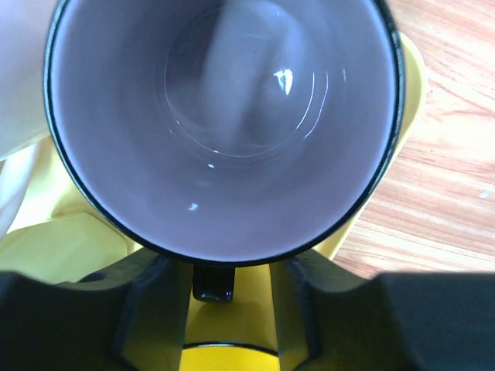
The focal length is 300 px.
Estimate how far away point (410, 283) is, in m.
0.033
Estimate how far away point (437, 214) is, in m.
0.187
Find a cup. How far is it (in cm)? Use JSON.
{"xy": [219, 196], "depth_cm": 10.6}
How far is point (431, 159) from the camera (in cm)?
17.1
